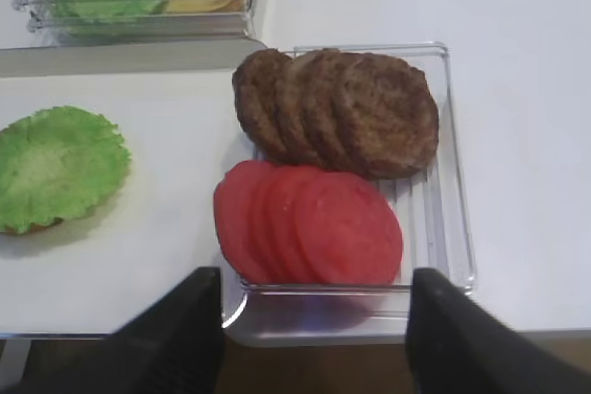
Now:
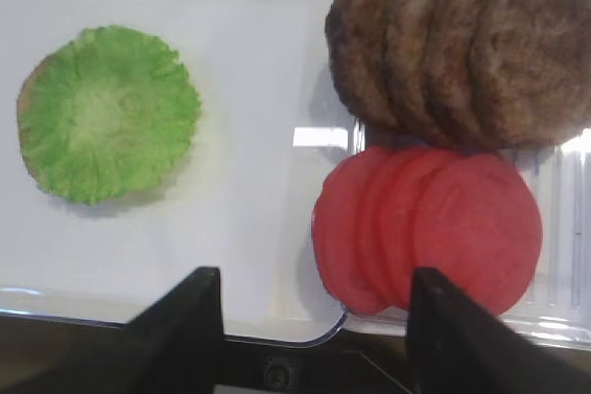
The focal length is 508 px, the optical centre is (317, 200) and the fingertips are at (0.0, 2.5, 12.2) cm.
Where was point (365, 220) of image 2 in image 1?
[255, 205]
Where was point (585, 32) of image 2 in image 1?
[414, 100]
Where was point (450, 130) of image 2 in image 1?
[324, 153]
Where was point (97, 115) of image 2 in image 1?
[39, 168]
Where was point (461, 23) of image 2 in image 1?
[325, 78]
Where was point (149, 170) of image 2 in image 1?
[78, 205]
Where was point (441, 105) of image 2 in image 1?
[315, 129]
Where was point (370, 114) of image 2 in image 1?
[263, 137]
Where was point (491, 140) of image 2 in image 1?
[354, 162]
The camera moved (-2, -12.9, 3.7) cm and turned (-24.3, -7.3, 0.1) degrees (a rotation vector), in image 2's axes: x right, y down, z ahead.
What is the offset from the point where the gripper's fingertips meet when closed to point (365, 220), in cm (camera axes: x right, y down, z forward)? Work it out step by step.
Match in image 1: (255, 205)
Lens distortion: small
Without the rotation = (255, 205) rotated by (24.3, 7.3, -0.1) degrees = (318, -23)
Parallax in y = -23 − 220 = -243 px
Pixels from centre = -23 − 200 = -223 px
Depth = (focal length × move down − pixels from centre × move ahead) ÷ parallax = (508 × (-12.9) − (-223) × 3.7) ÷ (-243) = (-6553.2 − (-825.1)) ÷ (-243) = -5728.1 ÷ (-243) = 23.6 cm
Right of the camera = (x − centre x) × depth ÷ focal length = (365 − 317) × 23.6 ÷ 508 = 2.2 cm
Down from the camera = (y − centre y) × depth ÷ focal length = (220 − 200) × 23.6 ÷ 508 = 0.9 cm
Offset = (right, down, depth) − fingertips = (2.2, 0.9, 23.6) − (0.0, 2.5, 12.2) = (2.2, -1.6, 11.4) cm
Between the fingers? no
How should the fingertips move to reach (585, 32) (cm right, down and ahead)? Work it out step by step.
Match in image 1: (414, 100)
Lens distortion: small
Without the rotation = (414, 100) rotated by (24.3, 7.3, -0.1) degrees = (512, -172)
Parallax in y = -172 − 32 = -204 px
Pixels from centre = -172 − 200 = -372 px
Depth = (focal length × move down − pixels from centre × move ahead) ÷ parallax = (508 × (-12.9) − (-372) × 3.7) ÷ (-204) = (-6553.2 − (-1376.4)) ÷ (-204) = -5176.8 ÷ (-204) = 25.4 cm
Right of the camera ≈ 13.3 cm
Down from the camera ≈ -8.2 cm
Offset = (right, down, depth) − fingertips = (13.3, -8.2, 25.4) − (0.0, 2.5, 12.2) = (13.3, -10.7, 13.2) cm
Between the fingers? no
